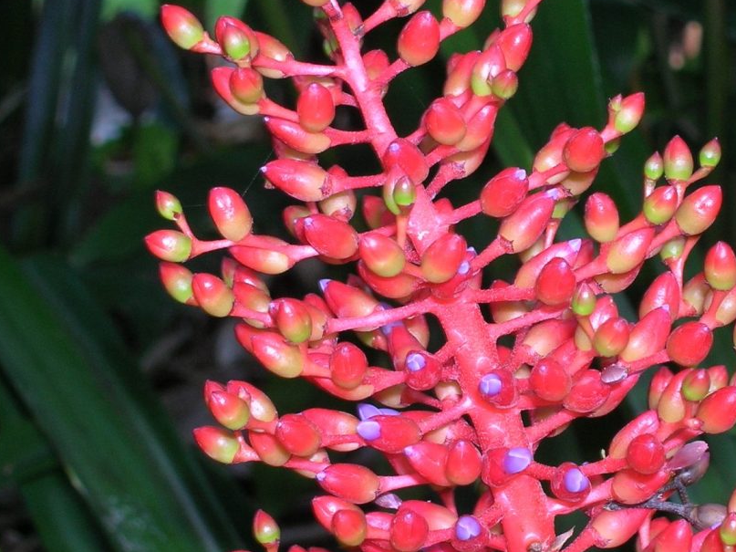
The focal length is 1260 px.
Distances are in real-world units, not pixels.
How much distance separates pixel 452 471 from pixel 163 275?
0.12 meters

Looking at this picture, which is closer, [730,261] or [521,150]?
[730,261]

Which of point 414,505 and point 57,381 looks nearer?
point 414,505

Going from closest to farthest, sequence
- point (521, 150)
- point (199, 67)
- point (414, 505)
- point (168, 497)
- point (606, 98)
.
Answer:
point (414, 505) → point (521, 150) → point (168, 497) → point (606, 98) → point (199, 67)

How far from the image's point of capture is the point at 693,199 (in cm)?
43

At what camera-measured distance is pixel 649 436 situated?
40cm

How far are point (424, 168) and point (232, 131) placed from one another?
167 centimetres

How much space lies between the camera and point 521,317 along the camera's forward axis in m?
0.44

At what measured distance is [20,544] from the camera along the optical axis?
1.38m

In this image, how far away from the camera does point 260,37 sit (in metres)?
0.44

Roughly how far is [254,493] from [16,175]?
2.37ft

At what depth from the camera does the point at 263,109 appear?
42 centimetres

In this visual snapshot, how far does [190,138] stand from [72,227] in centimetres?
30

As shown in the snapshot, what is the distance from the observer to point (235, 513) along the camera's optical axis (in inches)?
43.2

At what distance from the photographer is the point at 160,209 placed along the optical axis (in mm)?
448

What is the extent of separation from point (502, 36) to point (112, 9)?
2.55 meters

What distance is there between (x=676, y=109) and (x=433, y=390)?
3.19ft

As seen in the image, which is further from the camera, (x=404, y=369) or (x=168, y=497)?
(x=168, y=497)

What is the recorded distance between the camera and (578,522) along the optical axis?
84cm

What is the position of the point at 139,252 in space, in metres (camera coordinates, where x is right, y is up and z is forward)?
(-0.27, 0.03, 1.54)

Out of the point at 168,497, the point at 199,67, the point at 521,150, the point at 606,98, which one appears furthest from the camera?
the point at 199,67

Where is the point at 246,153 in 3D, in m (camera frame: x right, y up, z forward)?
(-0.13, 0.13, 1.40)

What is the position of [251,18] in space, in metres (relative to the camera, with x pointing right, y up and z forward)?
(-0.12, 0.28, 1.37)
